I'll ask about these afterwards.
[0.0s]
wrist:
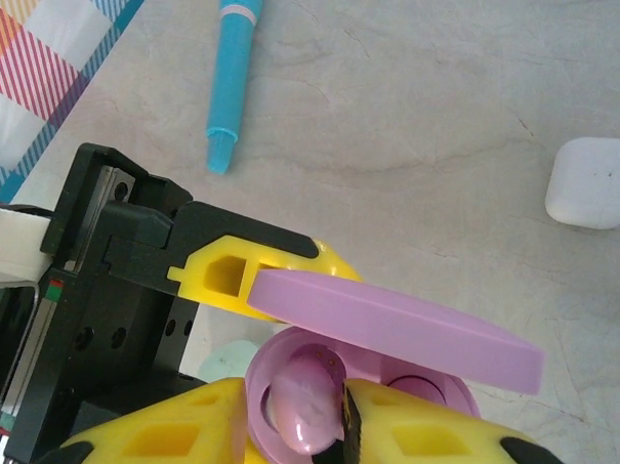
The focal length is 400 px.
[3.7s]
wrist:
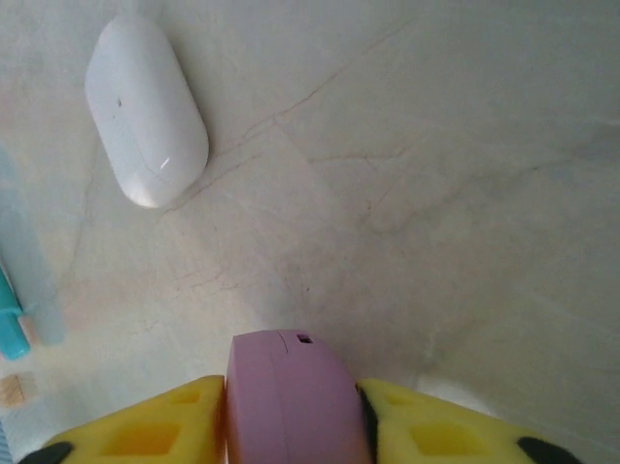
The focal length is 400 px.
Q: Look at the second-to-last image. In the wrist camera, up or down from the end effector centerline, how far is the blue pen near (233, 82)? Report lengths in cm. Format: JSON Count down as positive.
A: {"down_cm": -4.4}
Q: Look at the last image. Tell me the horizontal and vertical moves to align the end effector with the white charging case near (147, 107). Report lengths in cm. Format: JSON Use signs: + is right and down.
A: {"right_cm": -4.5, "down_cm": -5.7}
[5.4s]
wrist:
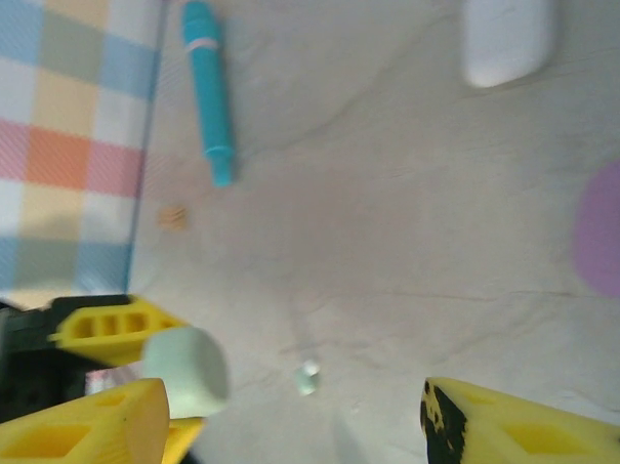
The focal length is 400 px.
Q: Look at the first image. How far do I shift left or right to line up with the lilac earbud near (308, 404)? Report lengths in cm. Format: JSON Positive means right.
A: {"right_cm": 0.3}
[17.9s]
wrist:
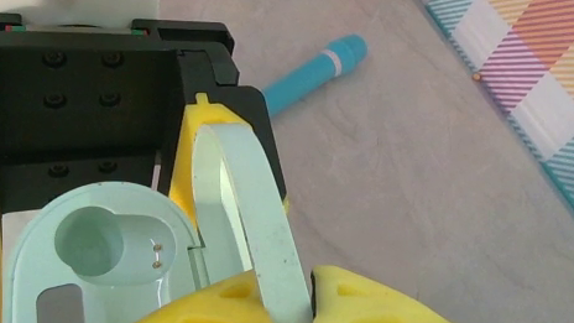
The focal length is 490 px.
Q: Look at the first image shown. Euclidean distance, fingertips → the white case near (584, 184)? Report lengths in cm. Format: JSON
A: {"estimate_cm": 25.2}
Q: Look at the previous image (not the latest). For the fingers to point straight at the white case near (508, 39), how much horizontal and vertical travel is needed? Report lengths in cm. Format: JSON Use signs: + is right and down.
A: {"right_cm": 11.2, "down_cm": -7.8}
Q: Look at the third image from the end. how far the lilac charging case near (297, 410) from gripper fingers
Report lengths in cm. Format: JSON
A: {"estimate_cm": 1.9}
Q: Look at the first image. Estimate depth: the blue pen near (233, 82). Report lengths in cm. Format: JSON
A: {"estimate_cm": 39.3}
